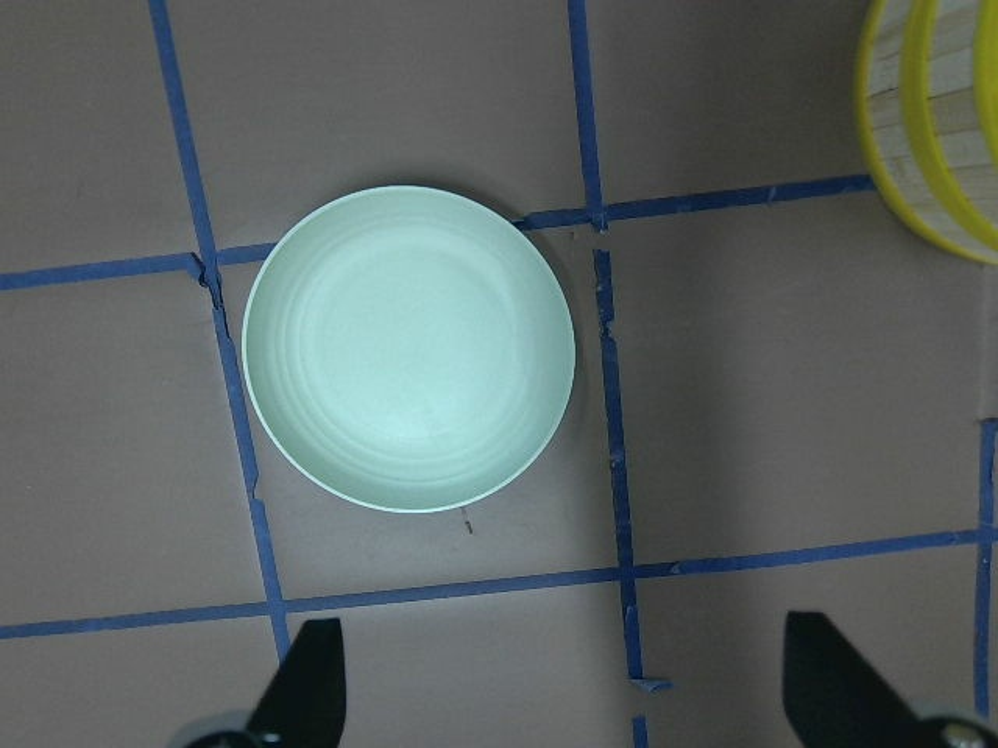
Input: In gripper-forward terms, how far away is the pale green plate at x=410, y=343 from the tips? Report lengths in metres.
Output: 0.305 m
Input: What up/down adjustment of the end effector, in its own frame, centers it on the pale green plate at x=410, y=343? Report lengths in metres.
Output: Up by 0.044 m
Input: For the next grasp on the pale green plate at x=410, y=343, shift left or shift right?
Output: Left
